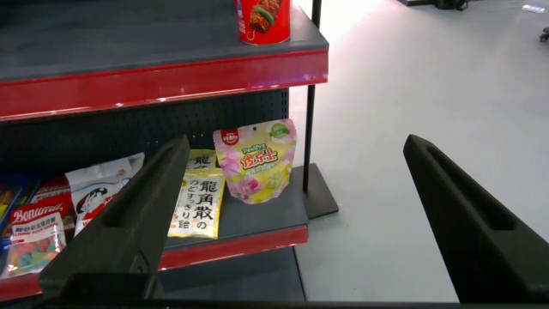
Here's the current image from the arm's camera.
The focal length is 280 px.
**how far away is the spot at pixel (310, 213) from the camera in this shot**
127.2 cm.

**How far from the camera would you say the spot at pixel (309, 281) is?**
109.0 cm.

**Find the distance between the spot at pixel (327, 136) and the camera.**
166.9 cm.

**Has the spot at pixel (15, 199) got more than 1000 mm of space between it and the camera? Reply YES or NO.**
NO.

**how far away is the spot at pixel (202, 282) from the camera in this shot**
97.1 cm.

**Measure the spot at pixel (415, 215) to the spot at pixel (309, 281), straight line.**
58.1 cm.

